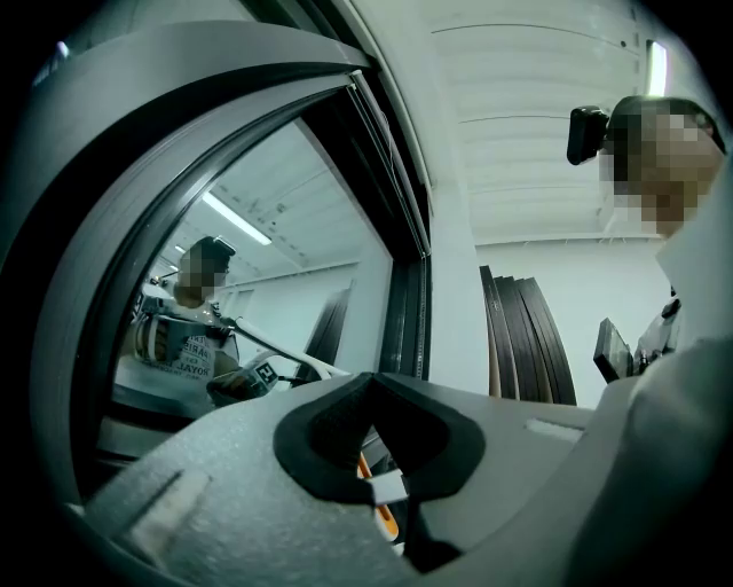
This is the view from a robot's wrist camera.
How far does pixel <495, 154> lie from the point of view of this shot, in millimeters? 1040
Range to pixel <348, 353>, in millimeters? 806
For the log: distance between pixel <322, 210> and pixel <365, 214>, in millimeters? 1555
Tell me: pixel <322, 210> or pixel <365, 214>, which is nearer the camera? pixel <365, 214>
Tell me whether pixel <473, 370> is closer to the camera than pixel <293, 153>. Yes
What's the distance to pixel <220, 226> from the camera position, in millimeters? 2426
